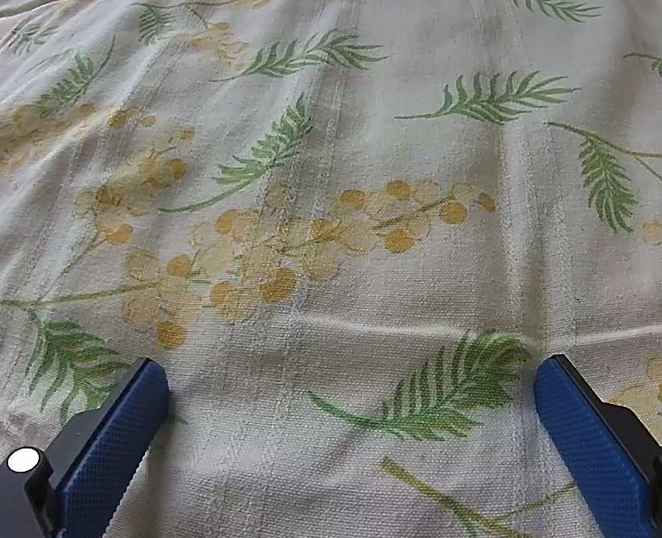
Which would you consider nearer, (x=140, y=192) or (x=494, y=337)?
(x=494, y=337)

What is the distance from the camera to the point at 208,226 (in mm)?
118

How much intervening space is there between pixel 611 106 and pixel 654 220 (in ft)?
0.166

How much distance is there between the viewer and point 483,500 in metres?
0.079

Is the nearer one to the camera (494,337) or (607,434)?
(607,434)

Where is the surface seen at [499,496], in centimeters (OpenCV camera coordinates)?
(3.3, 4.7, 8.0)

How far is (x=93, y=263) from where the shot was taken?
0.369 ft

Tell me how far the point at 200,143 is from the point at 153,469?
9.4 centimetres

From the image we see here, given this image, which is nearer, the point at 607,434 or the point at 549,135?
the point at 607,434

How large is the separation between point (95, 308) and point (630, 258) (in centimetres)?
14.1

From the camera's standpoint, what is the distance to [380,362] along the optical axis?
3.81 inches

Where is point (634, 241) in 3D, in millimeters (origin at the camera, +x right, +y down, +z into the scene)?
(84, -6, 106)

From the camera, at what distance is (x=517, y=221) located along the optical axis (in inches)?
4.46

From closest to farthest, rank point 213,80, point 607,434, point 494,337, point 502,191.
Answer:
point 607,434 < point 494,337 < point 502,191 < point 213,80

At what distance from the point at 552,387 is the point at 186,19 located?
0.194m

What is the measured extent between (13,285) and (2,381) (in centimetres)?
2.9

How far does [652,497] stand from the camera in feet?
0.173

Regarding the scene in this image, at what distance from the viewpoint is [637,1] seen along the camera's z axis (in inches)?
6.76

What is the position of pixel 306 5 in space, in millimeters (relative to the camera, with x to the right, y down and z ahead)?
(-12, -113, 174)

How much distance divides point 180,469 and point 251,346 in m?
0.032

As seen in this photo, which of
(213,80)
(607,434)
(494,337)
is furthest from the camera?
(213,80)

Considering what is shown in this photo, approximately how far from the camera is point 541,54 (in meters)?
0.150

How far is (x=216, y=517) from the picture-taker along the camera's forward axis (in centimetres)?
8.0
